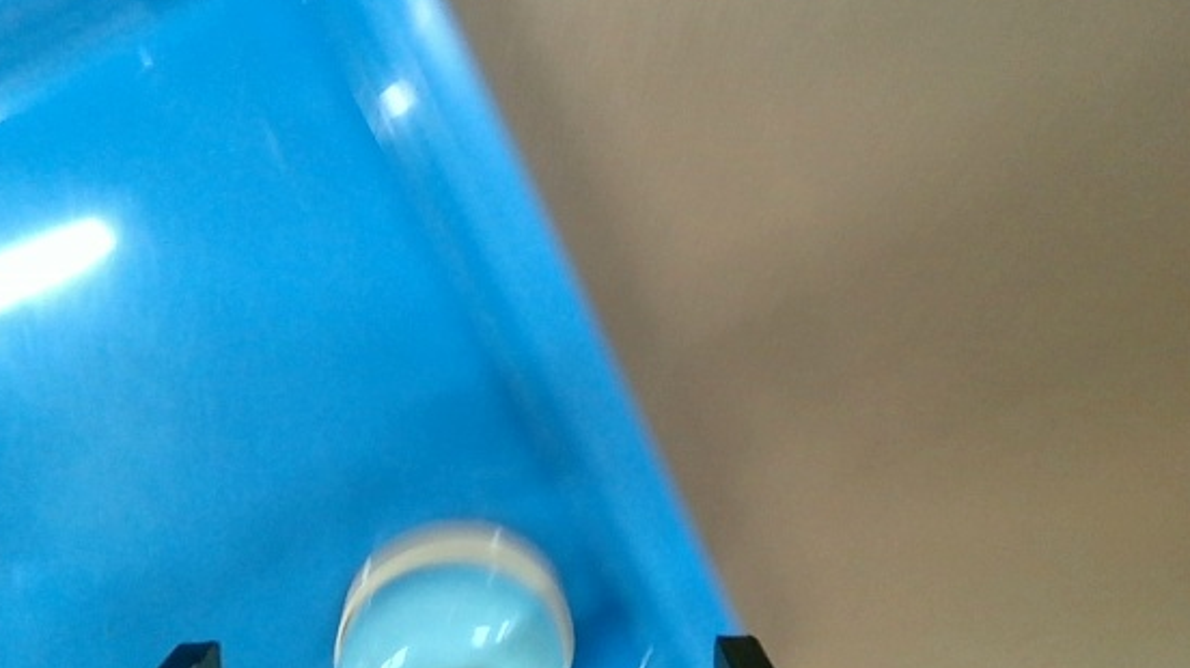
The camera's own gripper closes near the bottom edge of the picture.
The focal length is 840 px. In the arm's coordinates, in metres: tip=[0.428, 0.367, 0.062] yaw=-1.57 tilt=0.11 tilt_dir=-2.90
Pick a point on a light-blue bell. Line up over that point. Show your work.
Light-blue bell: pixel (458, 649)
Spot straight below the gripper: (474, 540)
Gap right in the picture ≈ -0.003 m
Gap up in the picture ≈ -0.017 m
Picture right, in the arm's axes = (cos(yaw), sin(yaw)) = (cos(-1.57), sin(-1.57)) = (0.001, -1.000)
Picture up, in the arm's axes = (-sin(yaw), cos(yaw)) = (1.000, 0.001)
Move = gap right × picture right + gap up × picture up = -0.003 × (0.001, -1.000) + (-0.017) × (1.000, 0.001) = (-0.017, 0.003) m
New position = tip + move = (0.428, 0.367) + (-0.017, 0.003) = (0.411, 0.370) m
Distance to move = √((-0.017)² + 0.003²) = 0.017 m
Lined up to begin with (within 0.02 m)? 0.017 < 0.02, so yes
